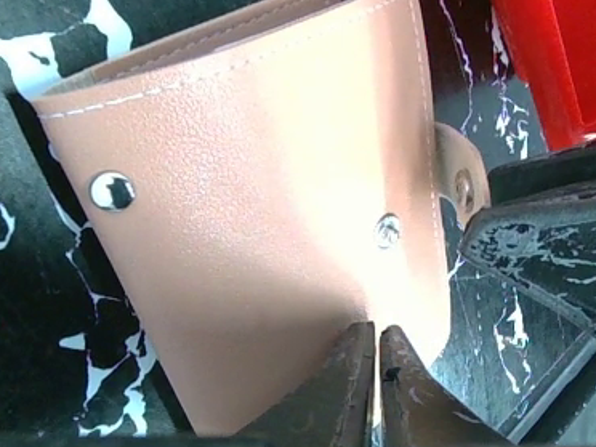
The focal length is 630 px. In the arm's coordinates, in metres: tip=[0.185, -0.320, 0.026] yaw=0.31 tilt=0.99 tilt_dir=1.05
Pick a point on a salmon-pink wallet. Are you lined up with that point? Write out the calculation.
Salmon-pink wallet: pixel (260, 164)
Going straight down, the gripper lands at: (374, 340)
Error right in the picture: about -0.032 m
Error up in the picture: about 0.044 m
Picture right, in the arm's axes = (cos(yaw), sin(yaw)) = (cos(0.31), sin(0.31)) = (0.952, 0.305)
Picture up, in the arm's axes = (-sin(yaw), cos(yaw)) = (-0.305, 0.952)
Move = error right * picture right + error up * picture up = -0.032 * (0.952, 0.305) + 0.044 * (-0.305, 0.952) = (-0.044, 0.032) m
Target = tip + move = (0.185, -0.320) + (-0.044, 0.032) = (0.141, -0.288) m
Distance to move = sqrt((-0.044)^2 + 0.032^2) = 0.054 m
Lined up (within 0.02 m)? 0.054 >= 0.02, so no
